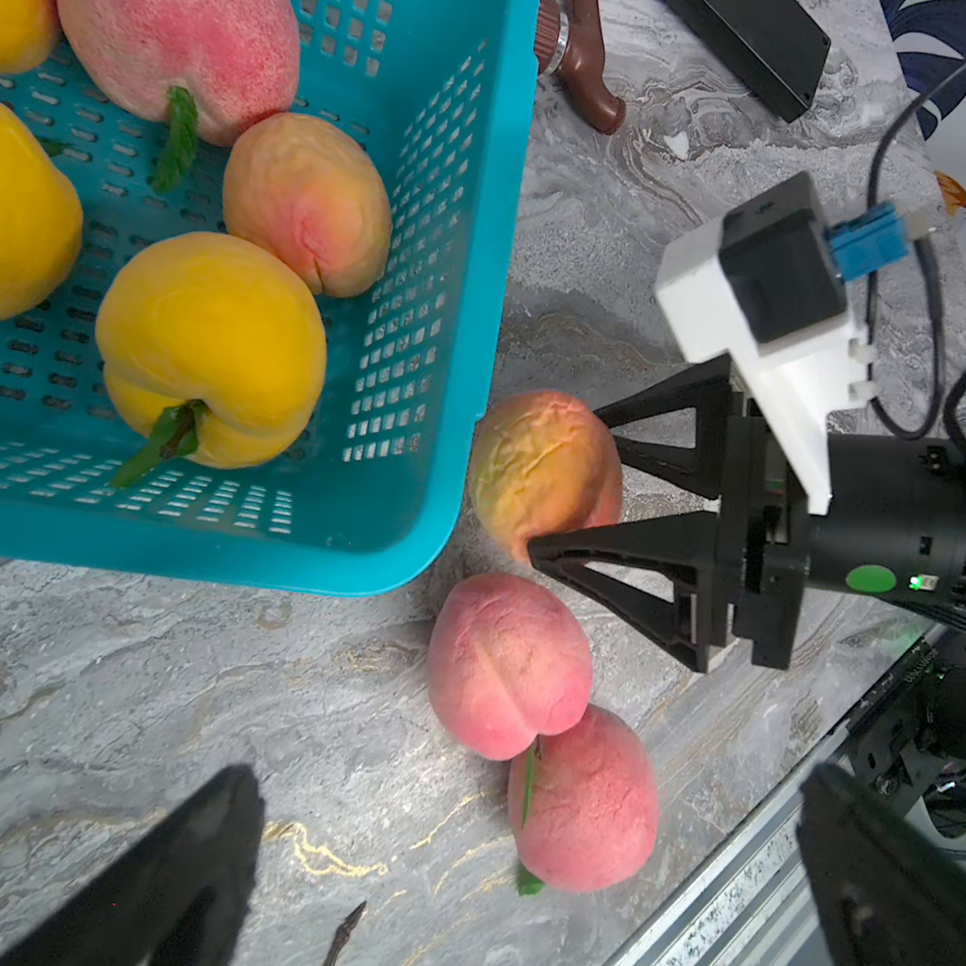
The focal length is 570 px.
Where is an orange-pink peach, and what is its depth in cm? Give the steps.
Pixel: (542, 464)
Edge pixels: (507, 399), (570, 531)
Size in pixels = sqrt((570 - 507)**2 + (531 - 399)**2) = 146 px
True size ~ 5.9 cm
Distance = focal length * true size / size in pixels = 570 * 5.9 / 146 = 23.0 cm
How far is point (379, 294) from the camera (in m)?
0.269
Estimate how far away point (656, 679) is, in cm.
34.6
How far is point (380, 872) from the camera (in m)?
0.273
